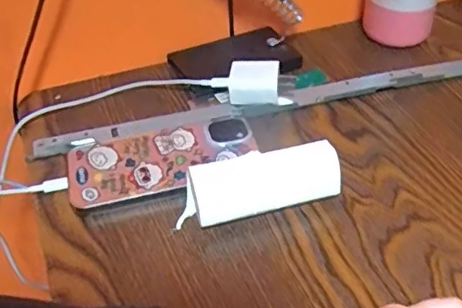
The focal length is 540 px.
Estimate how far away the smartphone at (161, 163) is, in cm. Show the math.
Opposite edges: (67, 181), (255, 142)
True size across the view ≈ 15.2 cm
Size in pixels = √((255 − 67)² + (181 − 142)²) = 192 px
Depth = focal length × true size ÷ size in pixels = 540 × 15.2 ÷ 192 = 42.8 cm
